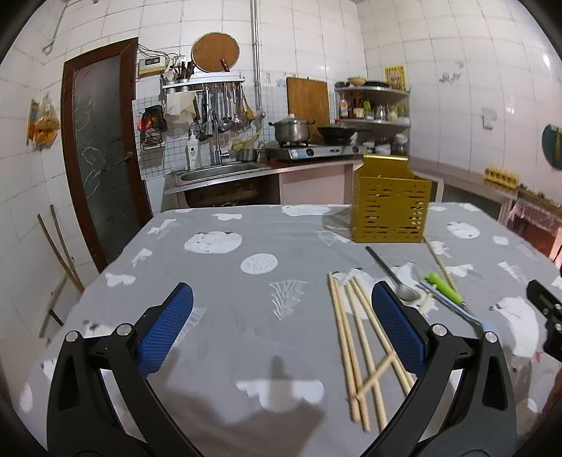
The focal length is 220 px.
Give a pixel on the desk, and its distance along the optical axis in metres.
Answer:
(217,316), 0.249 metres

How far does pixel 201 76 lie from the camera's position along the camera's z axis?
1200 millimetres

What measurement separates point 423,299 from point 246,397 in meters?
0.25

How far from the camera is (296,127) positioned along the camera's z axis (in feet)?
4.33

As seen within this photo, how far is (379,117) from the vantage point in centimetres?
168.9

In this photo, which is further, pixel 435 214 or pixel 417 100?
pixel 417 100

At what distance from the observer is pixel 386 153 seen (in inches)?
63.87

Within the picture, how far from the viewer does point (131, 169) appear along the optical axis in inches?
48.99

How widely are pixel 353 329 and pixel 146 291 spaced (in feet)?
0.98

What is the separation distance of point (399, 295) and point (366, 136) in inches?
86.27

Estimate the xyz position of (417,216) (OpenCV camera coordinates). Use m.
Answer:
(0.269, -0.016, 0.368)

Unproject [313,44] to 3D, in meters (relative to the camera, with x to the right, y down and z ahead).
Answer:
(0.309, -1.683, 1.506)

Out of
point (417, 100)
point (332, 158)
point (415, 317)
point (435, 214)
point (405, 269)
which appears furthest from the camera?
point (417, 100)

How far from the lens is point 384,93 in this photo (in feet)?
5.31

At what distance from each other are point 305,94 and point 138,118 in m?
1.36

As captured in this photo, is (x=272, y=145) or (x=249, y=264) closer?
(x=249, y=264)

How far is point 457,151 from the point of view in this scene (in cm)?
133.3

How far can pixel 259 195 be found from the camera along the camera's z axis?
4.436 ft
